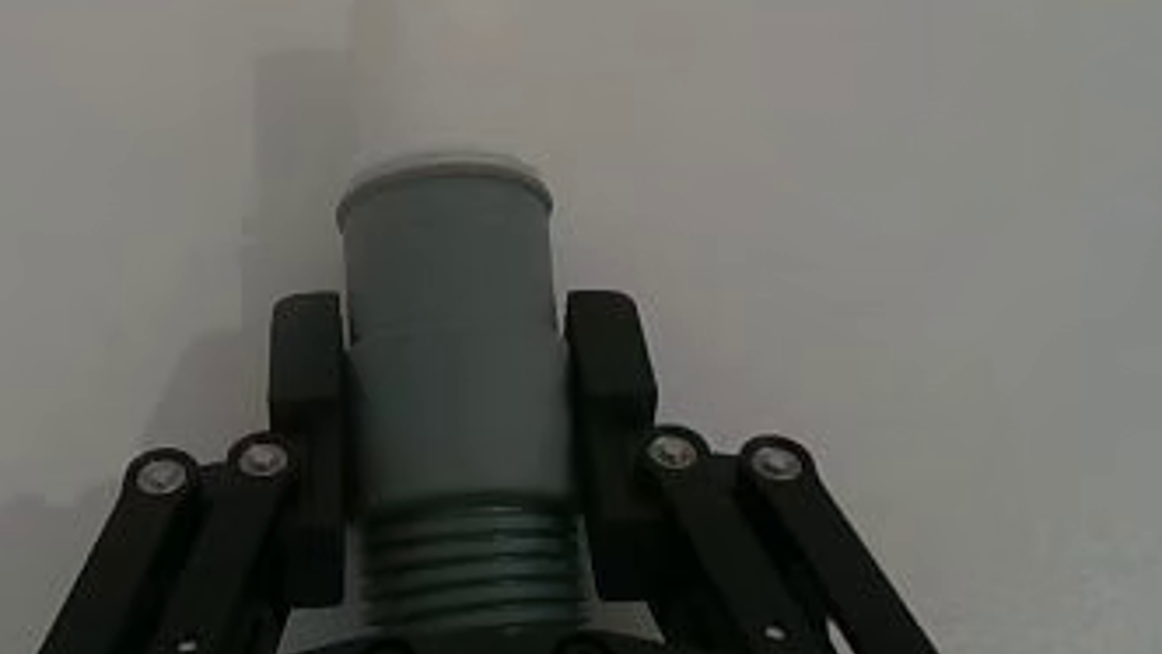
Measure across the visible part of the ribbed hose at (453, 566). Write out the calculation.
Physical size ≈ 2.2 cm
Edges: (364, 571), (577, 561)
Apparent size = √((577 − 364)² + (571 − 561)²) = 213 px
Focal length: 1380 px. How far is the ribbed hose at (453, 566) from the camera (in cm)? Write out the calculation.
Depth = focal length × physical size ÷ apparent size = 1380 × 2.2 ÷ 213 = 14.3 cm
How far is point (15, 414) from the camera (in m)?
0.159
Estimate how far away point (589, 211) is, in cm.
16.3
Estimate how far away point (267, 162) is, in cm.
17.7
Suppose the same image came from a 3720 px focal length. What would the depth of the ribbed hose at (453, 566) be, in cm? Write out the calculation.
Depth = focal length × physical size ÷ apparent size = 3720 × 2.2 ÷ 213 = 38.4 cm
